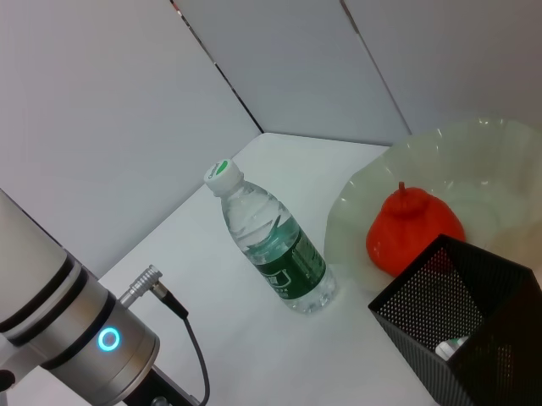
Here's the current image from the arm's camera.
Q: Along whichever side is longest, how long is the bottle?
A: It's 180 mm long.
Q: what is distance between the bottle at (273, 249) and the plate at (474, 161)
A: roughly 223 mm
Q: In this image, is the bottle narrower than 30 mm? (Y/N)
A: N
